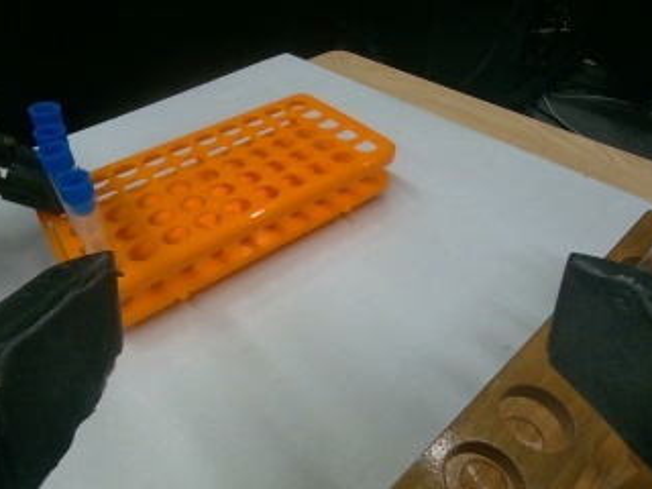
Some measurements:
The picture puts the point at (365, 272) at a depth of 0.311 m.
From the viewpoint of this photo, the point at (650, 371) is 0.070 m away.
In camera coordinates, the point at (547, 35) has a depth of 1.603 m.
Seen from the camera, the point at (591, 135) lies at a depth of 1.638 m.
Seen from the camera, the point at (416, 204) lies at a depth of 0.364 m.
